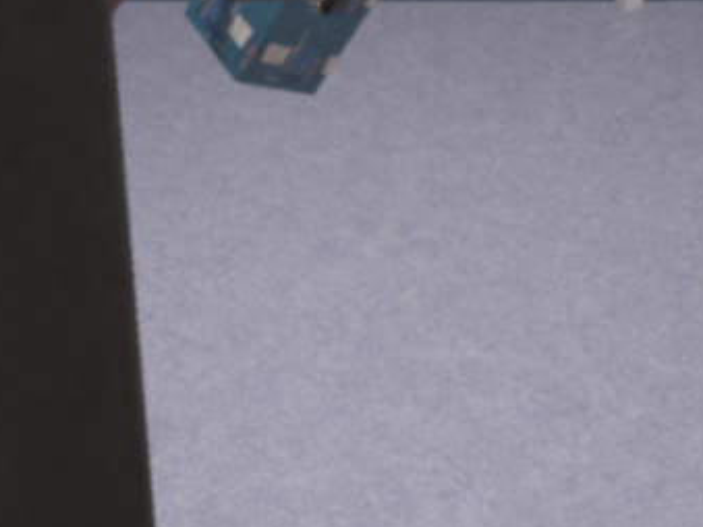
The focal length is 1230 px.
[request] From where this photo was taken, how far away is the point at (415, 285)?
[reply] 7.6 feet
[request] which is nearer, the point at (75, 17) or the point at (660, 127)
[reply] the point at (75, 17)
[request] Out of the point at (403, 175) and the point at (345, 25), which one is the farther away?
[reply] the point at (403, 175)
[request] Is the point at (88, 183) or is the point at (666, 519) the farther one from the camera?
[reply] the point at (666, 519)
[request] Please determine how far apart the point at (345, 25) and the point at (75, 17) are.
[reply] 1.6 feet
